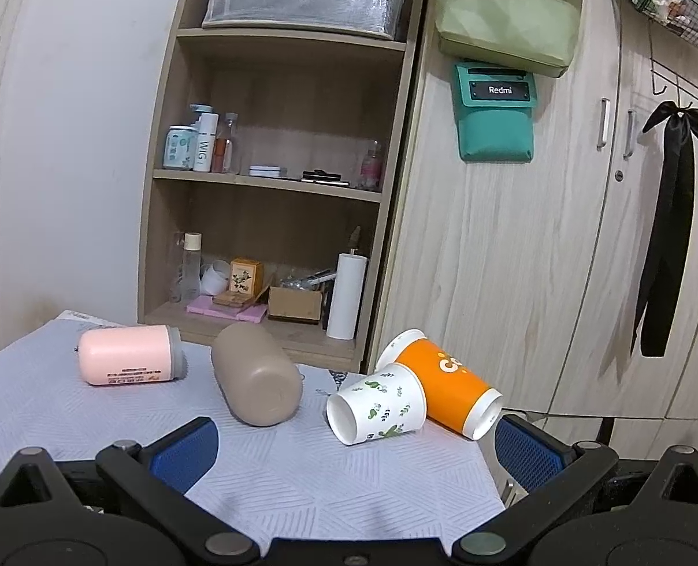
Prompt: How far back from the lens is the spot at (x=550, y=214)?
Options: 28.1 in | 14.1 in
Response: 28.1 in

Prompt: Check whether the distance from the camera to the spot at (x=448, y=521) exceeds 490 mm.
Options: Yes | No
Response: No

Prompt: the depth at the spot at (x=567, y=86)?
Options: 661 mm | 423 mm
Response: 661 mm

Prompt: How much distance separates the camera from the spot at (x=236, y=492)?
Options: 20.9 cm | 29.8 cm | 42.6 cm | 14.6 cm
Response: 29.8 cm

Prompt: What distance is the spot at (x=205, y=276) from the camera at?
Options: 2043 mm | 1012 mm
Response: 1012 mm

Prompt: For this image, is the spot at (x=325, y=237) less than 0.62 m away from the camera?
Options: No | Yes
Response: No

